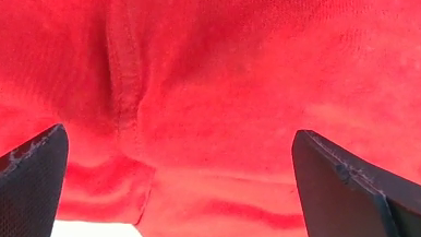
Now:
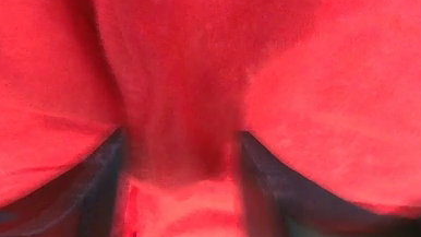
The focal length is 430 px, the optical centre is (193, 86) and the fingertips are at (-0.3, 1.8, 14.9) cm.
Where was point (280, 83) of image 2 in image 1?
[276, 76]
